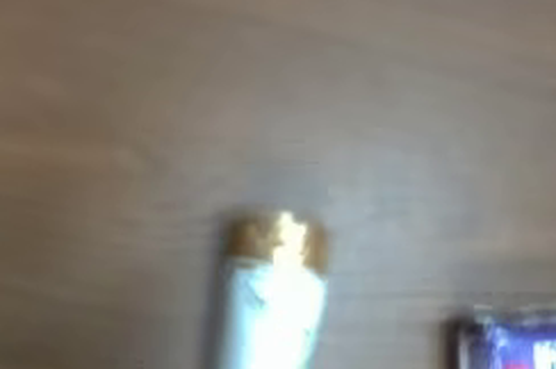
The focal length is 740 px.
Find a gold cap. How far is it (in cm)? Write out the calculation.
Position in the image: (272, 235)
Edge pixels: (231, 228), (327, 247)
Apparent span = √((327 − 231)² + (247 − 228)²) = 98 px
Actual span ≈ 4.7 cm
Depth = focal length × actual span ÷ apparent span = 740 × 4.7 ÷ 98 = 35.5 cm
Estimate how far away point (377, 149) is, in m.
0.404
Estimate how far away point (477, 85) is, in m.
0.411
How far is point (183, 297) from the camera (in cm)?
39.0
